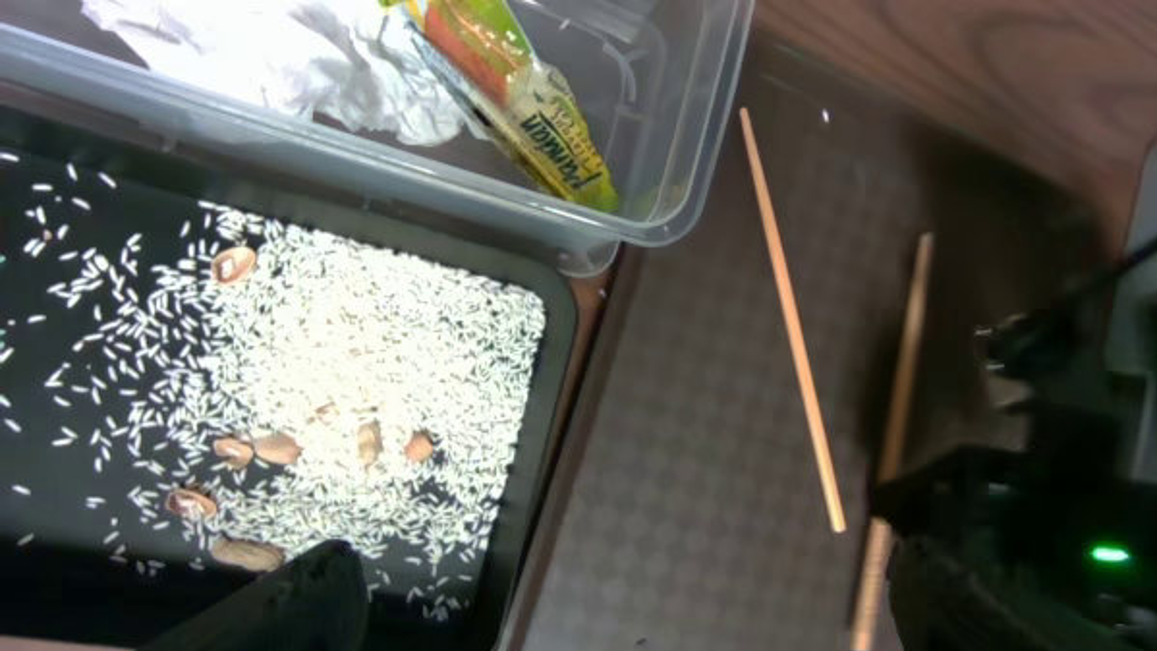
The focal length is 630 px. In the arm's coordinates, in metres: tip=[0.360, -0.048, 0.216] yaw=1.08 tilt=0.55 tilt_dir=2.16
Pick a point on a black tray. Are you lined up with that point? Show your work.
Black tray: at (74, 599)
Spot straight below the gripper: (493, 428)
Error right in the picture ≈ -0.170 m
Error up in the picture ≈ -0.067 m
Picture right, in the arm's axes = (cos(yaw), sin(yaw)) = (cos(1.08), sin(1.08)) = (0.471, 0.882)
Picture up, in the arm's axes = (-sin(yaw), cos(yaw)) = (-0.882, 0.471)
Move = error right × picture right + error up × picture up = -0.170 × (0.471, 0.882) + (-0.067) × (-0.882, 0.471) = (-0.021, -0.181) m
New position = tip + move = (0.360, -0.048) + (-0.021, -0.181) = (0.339, -0.229) m
Distance to move = √((-0.021)² + (-0.181)²) = 0.182 m
Lined up (within 0.02 m)? 0.182 ≥ 0.02, so no
